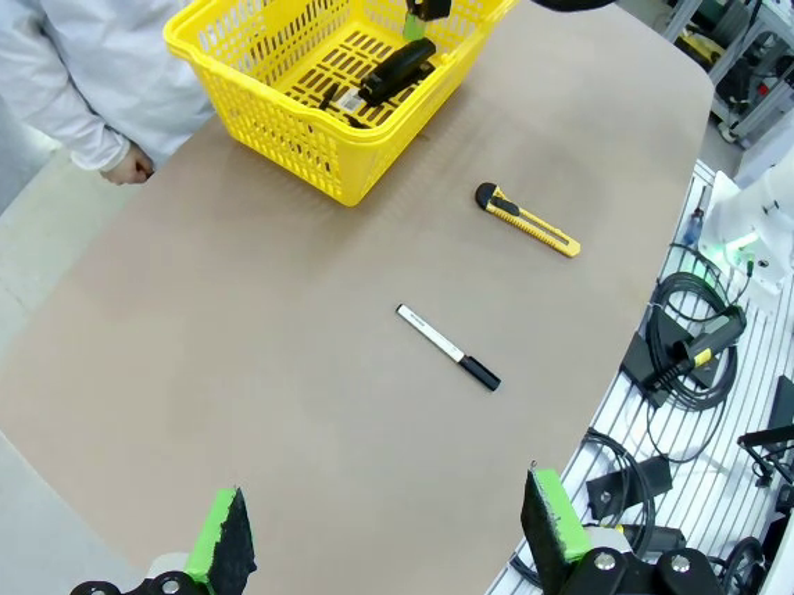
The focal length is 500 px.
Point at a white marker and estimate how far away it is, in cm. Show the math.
Location: (403, 311)
Endpoints: (398, 307), (497, 386)
Apparent size = √((497 − 398)² + (386 − 307)²) = 127 px
Actual size ≈ 13.6 cm
Depth = focal length × actual size ÷ apparent size = 500 × 13.6 ÷ 127 = 53.5 cm
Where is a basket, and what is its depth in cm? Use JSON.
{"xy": [268, 58], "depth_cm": 55.0}
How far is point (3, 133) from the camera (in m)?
1.588
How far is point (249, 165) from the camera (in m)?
0.579
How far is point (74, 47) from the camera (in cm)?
52.8
